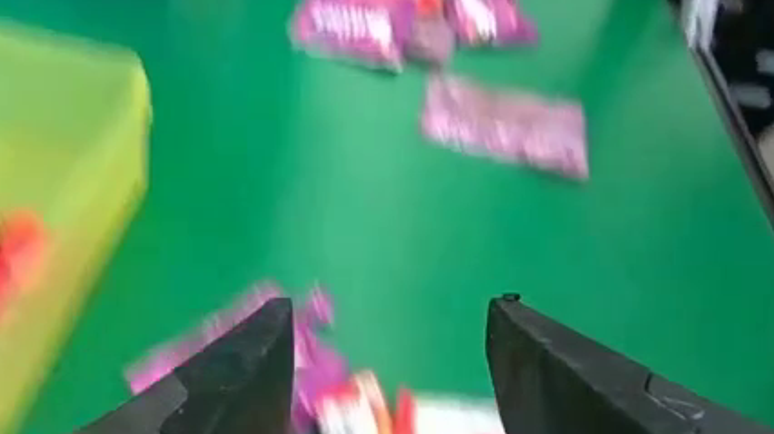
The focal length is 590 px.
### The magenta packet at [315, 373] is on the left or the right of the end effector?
Left

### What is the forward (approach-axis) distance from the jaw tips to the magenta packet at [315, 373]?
About 128 mm

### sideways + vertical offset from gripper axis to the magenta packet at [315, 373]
21 mm to the left, 99 mm down

